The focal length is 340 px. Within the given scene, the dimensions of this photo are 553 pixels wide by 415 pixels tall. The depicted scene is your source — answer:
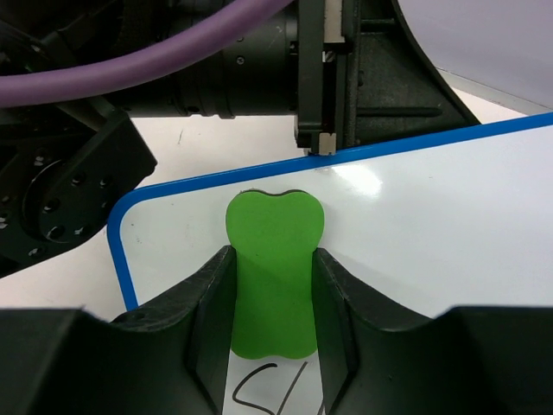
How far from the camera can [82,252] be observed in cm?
28.7

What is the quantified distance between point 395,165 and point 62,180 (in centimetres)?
13.3

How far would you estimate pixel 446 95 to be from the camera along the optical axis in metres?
0.156

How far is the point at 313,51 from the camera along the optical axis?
12.8 cm

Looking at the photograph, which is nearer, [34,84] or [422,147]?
[34,84]

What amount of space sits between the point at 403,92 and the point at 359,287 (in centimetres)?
10.2

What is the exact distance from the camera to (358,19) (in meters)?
0.132

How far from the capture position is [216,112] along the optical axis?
0.528 feet

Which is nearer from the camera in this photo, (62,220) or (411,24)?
(62,220)

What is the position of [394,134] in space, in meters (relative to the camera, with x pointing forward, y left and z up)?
(0.157, -0.056, 0.033)

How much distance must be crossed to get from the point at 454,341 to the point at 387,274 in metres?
0.124

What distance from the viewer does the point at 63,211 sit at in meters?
0.128

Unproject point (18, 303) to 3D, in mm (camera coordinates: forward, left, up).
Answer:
(271, 207, -78)

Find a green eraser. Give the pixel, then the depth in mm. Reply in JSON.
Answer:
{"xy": [272, 216], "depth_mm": 137}

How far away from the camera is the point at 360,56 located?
15.1 cm

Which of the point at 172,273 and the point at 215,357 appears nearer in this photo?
the point at 215,357

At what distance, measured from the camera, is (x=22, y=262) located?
12.8 centimetres

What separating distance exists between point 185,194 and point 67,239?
50 millimetres
